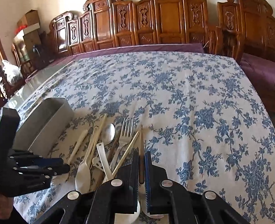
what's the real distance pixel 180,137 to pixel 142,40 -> Around 124 centimeters
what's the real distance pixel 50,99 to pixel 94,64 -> Around 37 centimeters
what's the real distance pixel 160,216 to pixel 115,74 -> Around 49 centimeters
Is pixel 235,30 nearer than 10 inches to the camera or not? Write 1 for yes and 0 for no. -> 0
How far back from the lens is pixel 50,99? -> Around 37 centimeters
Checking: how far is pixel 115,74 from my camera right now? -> Around 53 centimeters
